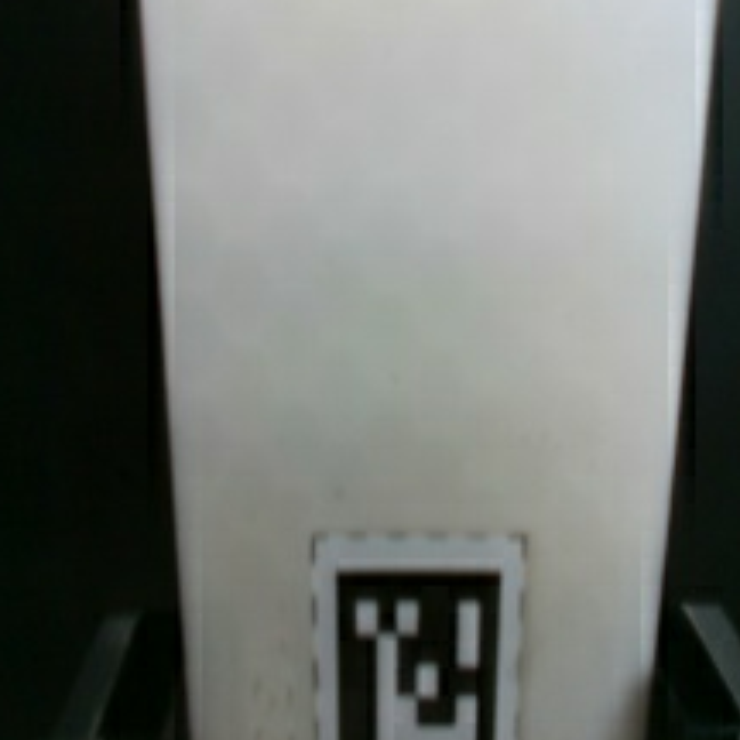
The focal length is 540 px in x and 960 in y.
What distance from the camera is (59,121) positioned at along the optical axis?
0.212m

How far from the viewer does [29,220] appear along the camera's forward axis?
219 mm

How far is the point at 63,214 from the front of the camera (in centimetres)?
21.8

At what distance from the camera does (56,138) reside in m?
0.213

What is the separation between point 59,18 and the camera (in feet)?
0.676

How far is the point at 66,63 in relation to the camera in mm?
209
